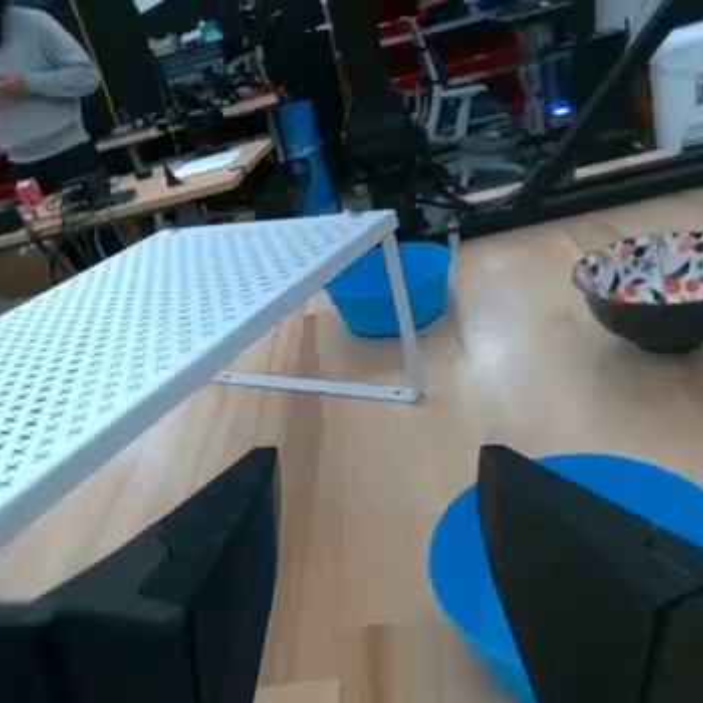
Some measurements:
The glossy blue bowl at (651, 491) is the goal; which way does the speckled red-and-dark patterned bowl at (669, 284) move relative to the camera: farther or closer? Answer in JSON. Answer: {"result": "closer"}
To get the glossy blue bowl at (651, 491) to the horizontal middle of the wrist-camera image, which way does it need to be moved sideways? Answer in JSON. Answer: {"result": "left"}
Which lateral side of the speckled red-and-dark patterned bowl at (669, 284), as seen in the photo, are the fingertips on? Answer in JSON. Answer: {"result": "left"}
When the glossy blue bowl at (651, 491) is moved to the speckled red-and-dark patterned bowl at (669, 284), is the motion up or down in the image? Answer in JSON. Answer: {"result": "up"}
